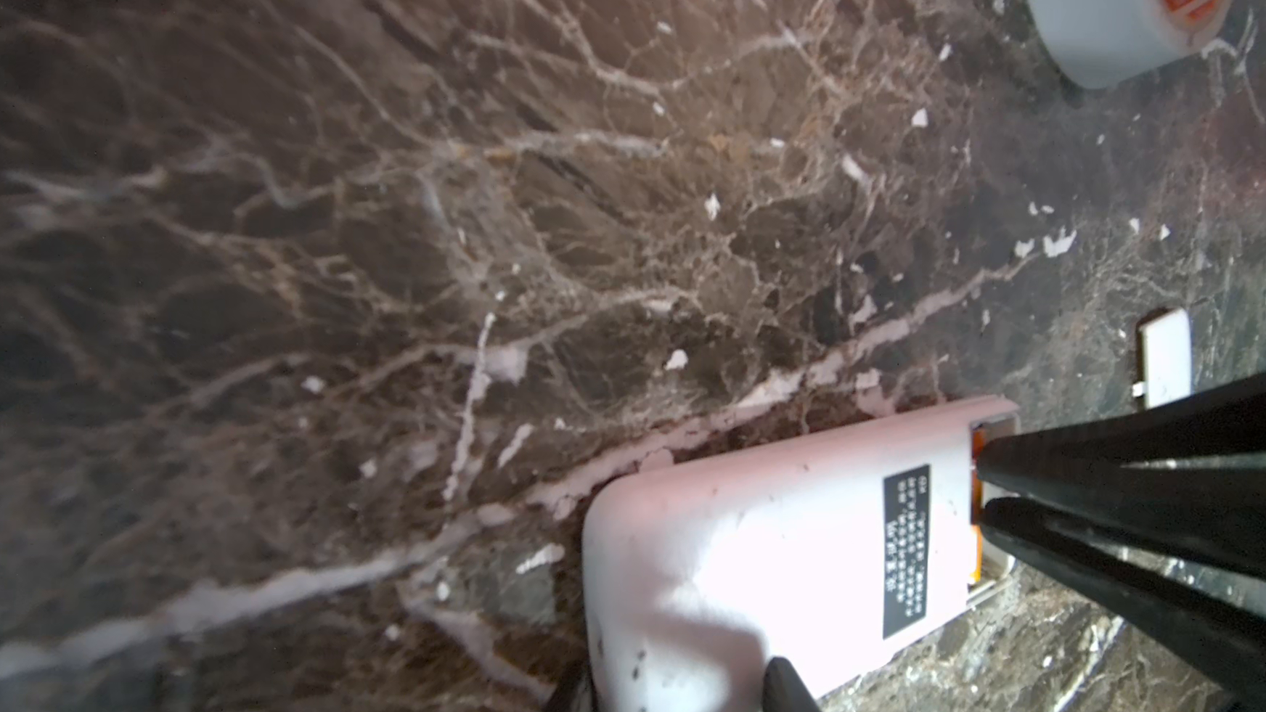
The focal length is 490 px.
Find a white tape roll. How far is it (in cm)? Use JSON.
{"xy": [1113, 32], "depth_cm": 14.4}
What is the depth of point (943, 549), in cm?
12.1
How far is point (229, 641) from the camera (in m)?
0.072
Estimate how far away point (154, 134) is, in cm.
6.3
